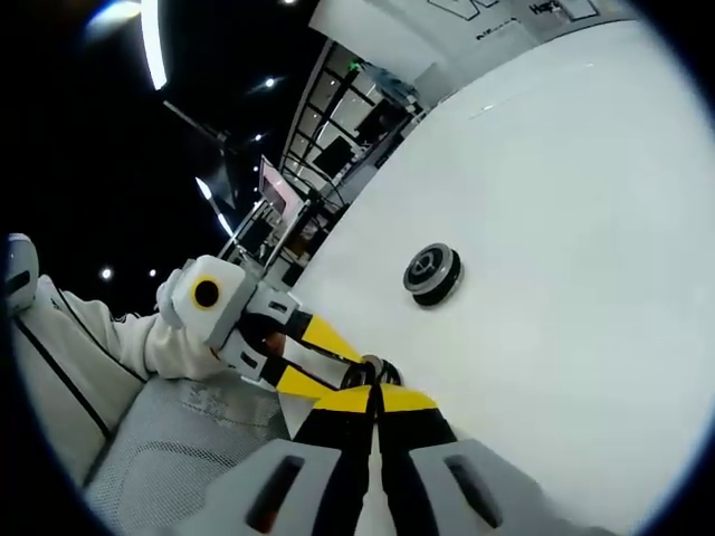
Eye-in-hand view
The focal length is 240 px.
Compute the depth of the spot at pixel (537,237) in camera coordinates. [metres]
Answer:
Seen from the camera, the spot at pixel (537,237) lies at a depth of 0.113 m.
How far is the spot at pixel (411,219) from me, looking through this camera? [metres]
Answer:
Along the camera's viewing axis, the spot at pixel (411,219) is 0.283 m out.
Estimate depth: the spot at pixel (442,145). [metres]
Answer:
Relative to the camera, the spot at pixel (442,145) sits at a depth of 0.380 m.
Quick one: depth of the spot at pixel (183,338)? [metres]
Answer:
Relative to the camera, the spot at pixel (183,338) sits at a depth of 0.222 m.
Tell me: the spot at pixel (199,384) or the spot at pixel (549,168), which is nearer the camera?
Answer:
Measured from the camera, the closer of the spot at pixel (199,384) and the spot at pixel (549,168) is the spot at pixel (549,168).
